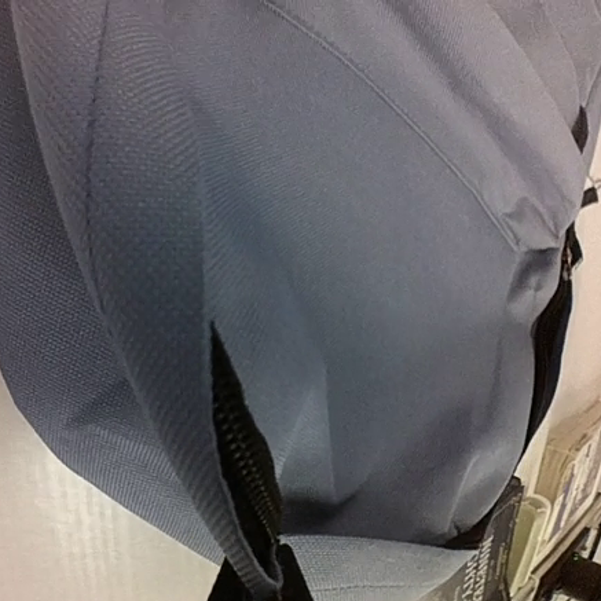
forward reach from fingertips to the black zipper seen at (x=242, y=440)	7 mm
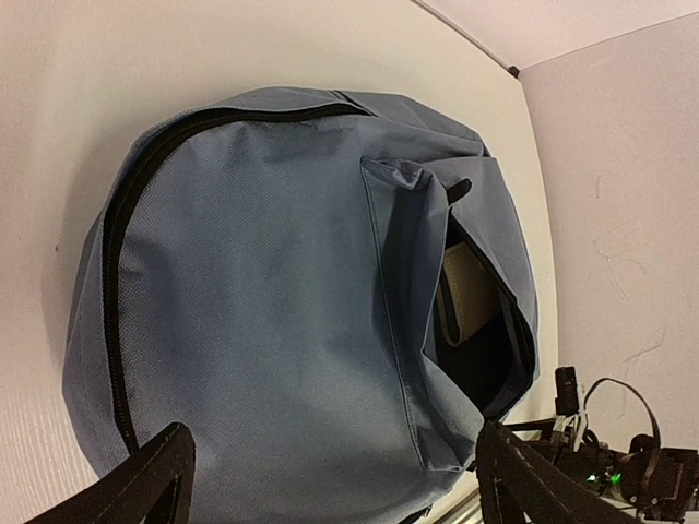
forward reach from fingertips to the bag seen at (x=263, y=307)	94 mm
